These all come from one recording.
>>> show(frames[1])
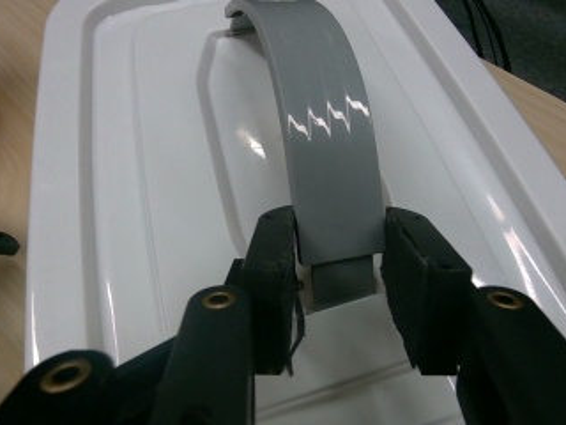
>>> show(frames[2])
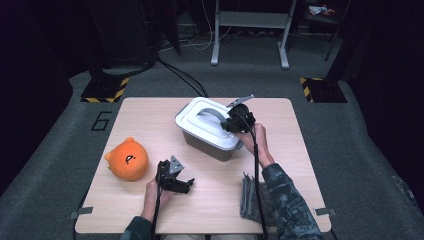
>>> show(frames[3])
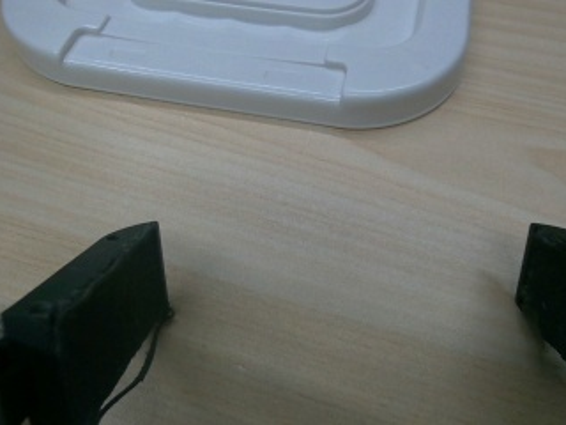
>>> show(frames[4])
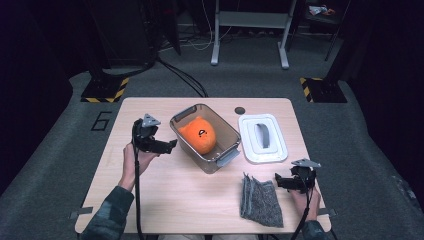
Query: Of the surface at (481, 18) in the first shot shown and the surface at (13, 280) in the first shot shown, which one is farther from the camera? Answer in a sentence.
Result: The farther one is the surface at (481, 18) in the first shot shown.
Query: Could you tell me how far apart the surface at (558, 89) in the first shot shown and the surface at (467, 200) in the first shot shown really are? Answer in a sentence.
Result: That's roughly 49.4 inches.
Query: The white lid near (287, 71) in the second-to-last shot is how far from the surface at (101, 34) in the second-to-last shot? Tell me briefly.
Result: About 2.6 inches apart.
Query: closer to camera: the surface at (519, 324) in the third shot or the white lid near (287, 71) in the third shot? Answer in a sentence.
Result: The surface at (519, 324) in the third shot is closest.
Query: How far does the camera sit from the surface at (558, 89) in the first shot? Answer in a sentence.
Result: The depth is 45.4 inches.
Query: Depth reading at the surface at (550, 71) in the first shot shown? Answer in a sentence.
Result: I'd estimate 46.9 inches.
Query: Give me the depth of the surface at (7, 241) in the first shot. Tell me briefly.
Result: Approximately 9.5 inches.
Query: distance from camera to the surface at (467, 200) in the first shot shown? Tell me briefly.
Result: Estimated at 8.9 inches.
